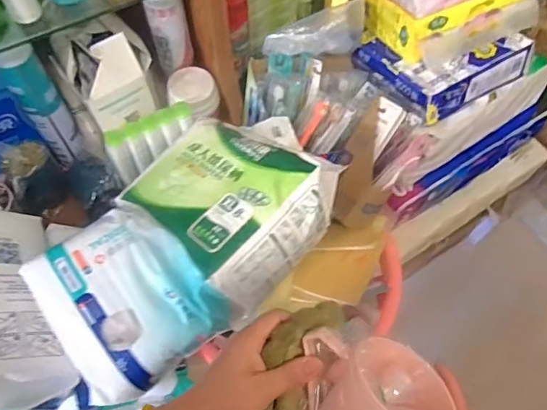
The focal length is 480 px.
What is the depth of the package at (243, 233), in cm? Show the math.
Endpoints: (213, 287), (339, 167)
True size ≈ 27.7 cm
Apparent size = √((339 - 213)² + (287 - 167)²) = 174 px
Distance = focal length × true size / apparent size = 480 × 27.7 / 174 = 76.4 cm
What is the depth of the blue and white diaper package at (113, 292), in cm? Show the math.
Endpoints: (85, 228), (173, 369)
True size ≈ 23.9 cm
Apparent size = √((173 - 85)² + (369 - 228)²) = 166 px
Distance = focal length × true size / apparent size = 480 × 23.9 / 166 = 69.1 cm
